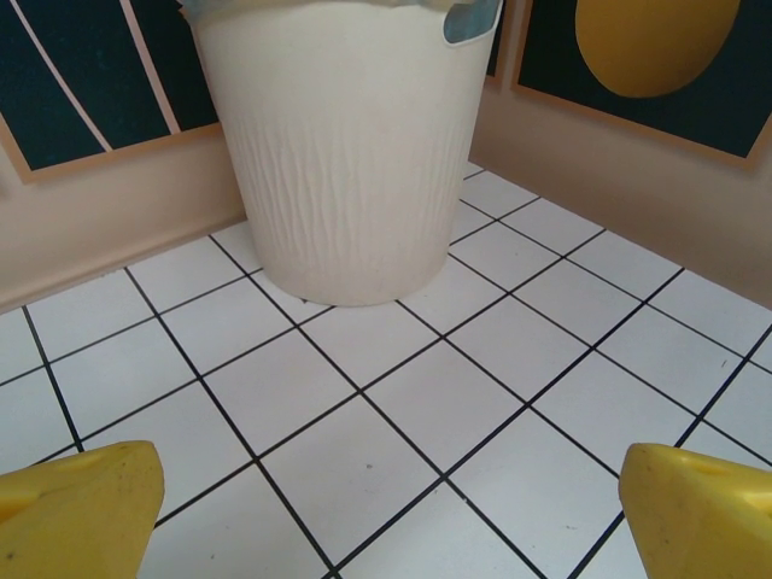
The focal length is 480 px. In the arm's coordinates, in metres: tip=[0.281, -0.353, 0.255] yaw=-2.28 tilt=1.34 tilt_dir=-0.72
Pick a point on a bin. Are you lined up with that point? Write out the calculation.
Bin: at (350, 156)
Spot straight below the gripper: below the image
Offset right in the image: about -0.026 m
Offset up in the image: about 0.304 m
Image right, in the arm's axes = (cos(yaw), sin(yaw)) = (cos(-2.28), sin(-2.28)) = (-0.651, -0.759)
Image up, in the arm's axes = (-sin(yaw), cos(yaw)) = (0.759, -0.651)
Move = offset right * image right + offset up * image up = -0.026 * (-0.651, -0.759) + 0.304 * (0.759, -0.651) = (0.248, -0.178) m
Goal = tip + move = (0.281, -0.353) + (0.248, -0.178) = (0.529, -0.531) m
Distance to move = sqrt(0.248^2 + (-0.178)^2) = 0.305 m
Lined up (within 0.02 m)? 0.305 >= 0.02, so no
